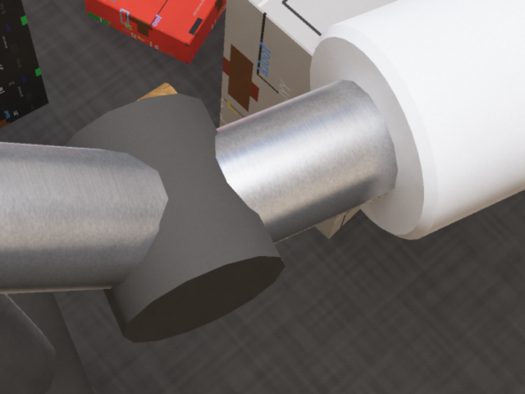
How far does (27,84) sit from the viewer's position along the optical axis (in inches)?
23.94

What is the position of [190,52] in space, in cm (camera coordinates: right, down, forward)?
(-4.5, -9.1, 64.7)

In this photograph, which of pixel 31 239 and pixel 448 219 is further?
pixel 448 219

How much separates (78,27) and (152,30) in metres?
0.055

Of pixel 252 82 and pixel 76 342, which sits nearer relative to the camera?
pixel 252 82

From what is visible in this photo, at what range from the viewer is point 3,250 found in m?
0.254

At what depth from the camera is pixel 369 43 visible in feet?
1.020

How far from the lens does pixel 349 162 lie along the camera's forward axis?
12.29 inches

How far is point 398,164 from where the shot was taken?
320mm

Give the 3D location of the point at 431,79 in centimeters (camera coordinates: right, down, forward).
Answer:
(5.0, -3.5, 30.4)

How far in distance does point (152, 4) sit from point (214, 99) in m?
0.071

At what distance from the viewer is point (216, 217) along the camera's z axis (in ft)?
0.951

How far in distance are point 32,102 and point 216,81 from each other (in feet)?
0.376

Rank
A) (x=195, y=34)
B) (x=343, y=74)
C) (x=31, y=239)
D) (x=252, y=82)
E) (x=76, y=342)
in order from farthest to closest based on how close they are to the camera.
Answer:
1. (x=195, y=34)
2. (x=76, y=342)
3. (x=252, y=82)
4. (x=343, y=74)
5. (x=31, y=239)

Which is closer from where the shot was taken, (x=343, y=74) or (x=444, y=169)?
(x=444, y=169)

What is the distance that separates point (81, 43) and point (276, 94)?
7.20 inches

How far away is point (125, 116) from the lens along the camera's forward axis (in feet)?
0.980

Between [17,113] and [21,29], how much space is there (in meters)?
0.082

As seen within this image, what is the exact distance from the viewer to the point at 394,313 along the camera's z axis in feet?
1.975

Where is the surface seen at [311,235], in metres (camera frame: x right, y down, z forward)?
(0.029, 0.023, 0.618)

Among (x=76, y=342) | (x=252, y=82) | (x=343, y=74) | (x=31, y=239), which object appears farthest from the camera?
(x=76, y=342)

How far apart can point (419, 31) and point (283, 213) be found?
69mm

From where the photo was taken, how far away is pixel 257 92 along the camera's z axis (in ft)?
1.801
